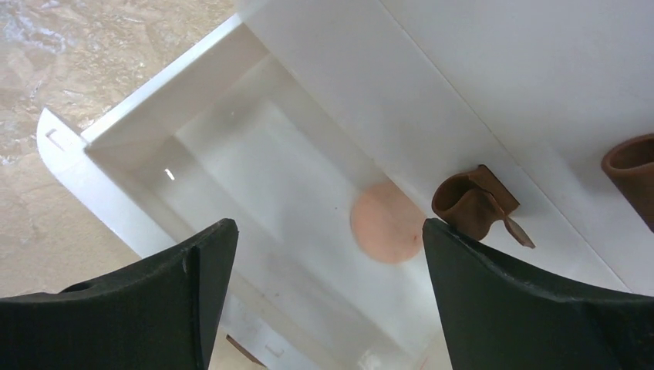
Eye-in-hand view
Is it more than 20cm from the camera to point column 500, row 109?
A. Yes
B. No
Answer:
B
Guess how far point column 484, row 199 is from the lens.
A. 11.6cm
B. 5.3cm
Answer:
A
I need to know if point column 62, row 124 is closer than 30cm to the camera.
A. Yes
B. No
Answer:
A
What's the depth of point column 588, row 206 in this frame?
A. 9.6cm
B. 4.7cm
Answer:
A
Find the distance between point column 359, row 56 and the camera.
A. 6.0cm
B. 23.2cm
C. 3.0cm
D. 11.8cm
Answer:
D
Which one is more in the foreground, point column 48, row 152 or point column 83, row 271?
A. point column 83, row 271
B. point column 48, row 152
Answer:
B
